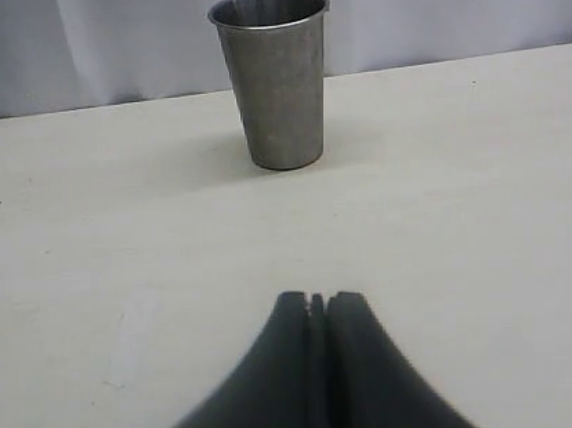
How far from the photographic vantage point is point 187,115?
0.639 m

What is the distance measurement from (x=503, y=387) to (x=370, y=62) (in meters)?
0.434

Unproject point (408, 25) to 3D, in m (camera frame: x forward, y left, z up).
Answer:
(0.676, -0.123, 0.190)

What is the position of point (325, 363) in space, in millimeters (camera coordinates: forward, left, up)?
(99, -6, -22)

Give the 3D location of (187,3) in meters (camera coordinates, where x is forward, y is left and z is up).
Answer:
(0.634, 0.091, 0.195)

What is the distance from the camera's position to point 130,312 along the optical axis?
416 mm

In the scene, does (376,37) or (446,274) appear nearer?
(446,274)

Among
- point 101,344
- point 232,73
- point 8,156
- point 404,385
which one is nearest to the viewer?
point 404,385

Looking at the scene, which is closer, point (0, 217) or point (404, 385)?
point (404, 385)

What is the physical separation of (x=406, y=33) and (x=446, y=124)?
6.25 inches

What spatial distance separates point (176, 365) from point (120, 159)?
10.04 inches

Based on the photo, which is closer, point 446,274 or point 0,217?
point 446,274

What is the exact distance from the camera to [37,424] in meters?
0.354

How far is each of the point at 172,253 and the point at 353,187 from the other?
139mm

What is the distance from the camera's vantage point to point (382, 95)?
628 millimetres

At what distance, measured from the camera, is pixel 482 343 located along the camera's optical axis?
0.359 meters

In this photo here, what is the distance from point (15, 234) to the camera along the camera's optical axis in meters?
0.504

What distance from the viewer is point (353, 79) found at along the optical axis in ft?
2.186

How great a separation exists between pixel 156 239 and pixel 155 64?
0.823ft

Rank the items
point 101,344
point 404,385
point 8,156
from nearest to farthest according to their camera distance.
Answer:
point 404,385
point 101,344
point 8,156

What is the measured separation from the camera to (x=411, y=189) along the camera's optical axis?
0.490 metres

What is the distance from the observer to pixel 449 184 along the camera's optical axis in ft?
1.605

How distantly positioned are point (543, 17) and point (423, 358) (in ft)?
1.562
